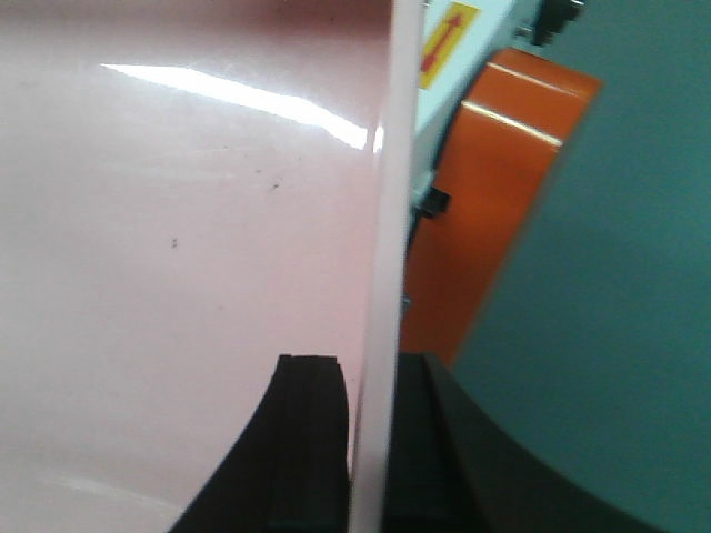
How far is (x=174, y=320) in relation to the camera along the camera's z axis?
18.1cm

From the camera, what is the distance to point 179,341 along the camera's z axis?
0.592ft

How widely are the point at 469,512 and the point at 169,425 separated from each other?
14.3 centimetres

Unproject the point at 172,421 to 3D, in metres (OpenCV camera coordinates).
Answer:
(-0.060, 0.057, 0.182)

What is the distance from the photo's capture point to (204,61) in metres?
0.186

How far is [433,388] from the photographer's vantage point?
92 mm

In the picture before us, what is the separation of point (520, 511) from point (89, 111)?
18.5 cm

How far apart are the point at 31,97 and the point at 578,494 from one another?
0.206 meters

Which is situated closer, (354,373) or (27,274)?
(354,373)

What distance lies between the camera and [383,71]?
0.580 ft

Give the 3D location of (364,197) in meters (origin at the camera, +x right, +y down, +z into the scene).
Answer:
(0.003, -0.016, 0.176)

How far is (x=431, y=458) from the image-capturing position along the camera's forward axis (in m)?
0.079

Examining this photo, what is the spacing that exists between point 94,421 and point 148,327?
3.8cm

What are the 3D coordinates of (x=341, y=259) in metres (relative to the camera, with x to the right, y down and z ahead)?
(-0.004, 0.004, 0.178)

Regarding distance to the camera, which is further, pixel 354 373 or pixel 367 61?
pixel 367 61

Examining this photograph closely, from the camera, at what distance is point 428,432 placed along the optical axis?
0.084 meters

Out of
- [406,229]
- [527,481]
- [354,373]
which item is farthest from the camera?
[354,373]

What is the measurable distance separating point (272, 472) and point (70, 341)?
0.144 meters

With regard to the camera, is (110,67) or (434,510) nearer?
(434,510)

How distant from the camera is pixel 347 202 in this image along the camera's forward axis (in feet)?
0.590

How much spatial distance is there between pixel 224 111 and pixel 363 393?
126 millimetres

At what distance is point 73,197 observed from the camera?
18.8 centimetres

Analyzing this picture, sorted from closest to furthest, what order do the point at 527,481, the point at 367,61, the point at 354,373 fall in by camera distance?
the point at 527,481 < the point at 354,373 < the point at 367,61
